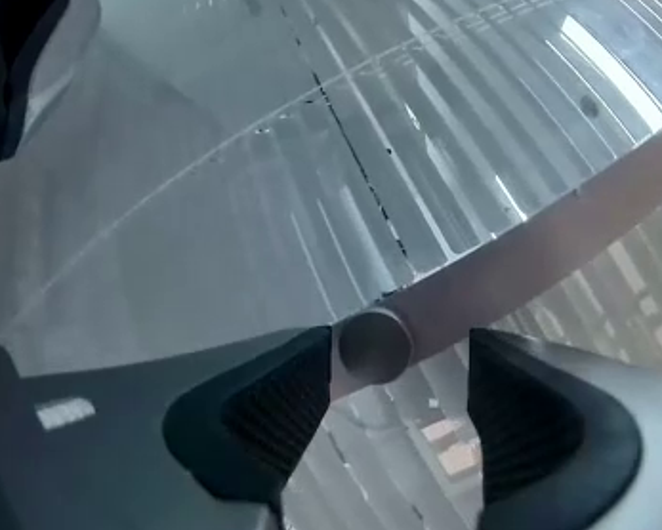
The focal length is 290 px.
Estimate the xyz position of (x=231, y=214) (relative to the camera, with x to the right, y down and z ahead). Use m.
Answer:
(-0.071, -0.034, 0.206)

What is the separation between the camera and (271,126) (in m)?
0.202

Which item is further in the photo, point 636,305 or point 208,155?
point 208,155

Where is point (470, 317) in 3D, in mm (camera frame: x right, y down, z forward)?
(55, 24, 110)

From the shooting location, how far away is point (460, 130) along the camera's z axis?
15.0cm

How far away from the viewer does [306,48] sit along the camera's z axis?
0.201 meters

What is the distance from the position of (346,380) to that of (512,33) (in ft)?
0.813

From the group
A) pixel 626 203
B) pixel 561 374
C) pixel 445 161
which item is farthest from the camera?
pixel 445 161

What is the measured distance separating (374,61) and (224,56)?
0.160 metres

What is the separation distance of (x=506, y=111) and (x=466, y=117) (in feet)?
0.088

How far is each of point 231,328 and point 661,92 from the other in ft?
1.108

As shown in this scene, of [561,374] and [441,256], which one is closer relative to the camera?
[561,374]

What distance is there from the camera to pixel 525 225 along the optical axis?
0.106 meters

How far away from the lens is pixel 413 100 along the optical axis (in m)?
0.164

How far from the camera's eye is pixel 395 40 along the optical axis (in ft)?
0.563

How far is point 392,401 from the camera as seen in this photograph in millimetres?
151

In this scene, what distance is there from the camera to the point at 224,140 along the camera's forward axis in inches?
8.58

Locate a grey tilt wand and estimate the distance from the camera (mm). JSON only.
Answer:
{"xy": [599, 218], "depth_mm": 91}
